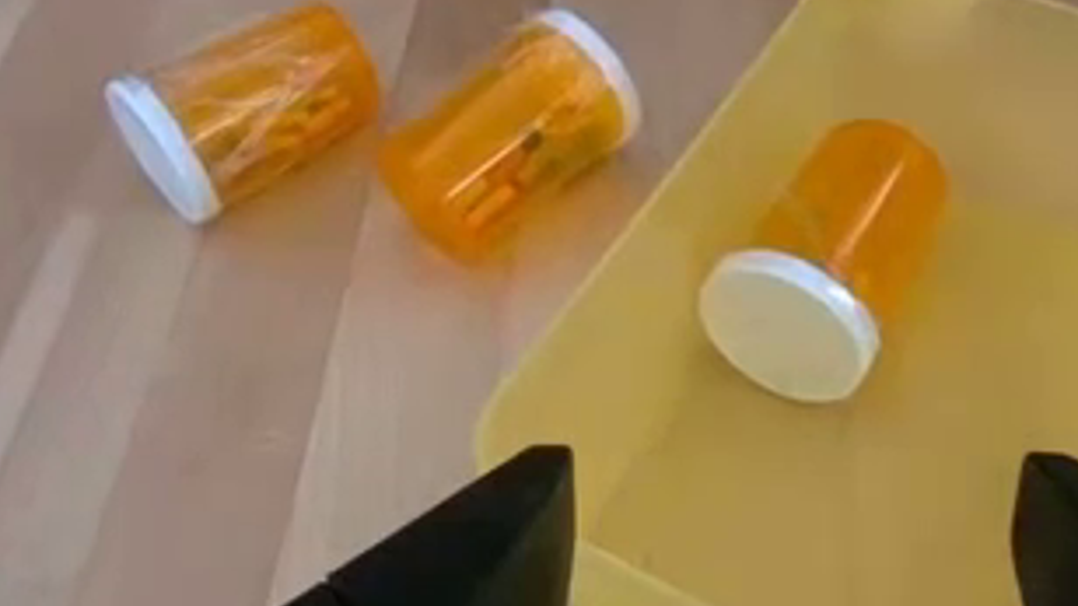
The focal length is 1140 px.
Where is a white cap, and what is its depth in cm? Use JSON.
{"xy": [792, 331], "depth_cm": 27.9}
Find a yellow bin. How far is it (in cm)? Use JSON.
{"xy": [792, 527], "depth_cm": 27.7}
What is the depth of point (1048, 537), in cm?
9.6
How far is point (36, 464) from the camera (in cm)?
29.3
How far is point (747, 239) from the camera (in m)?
0.30
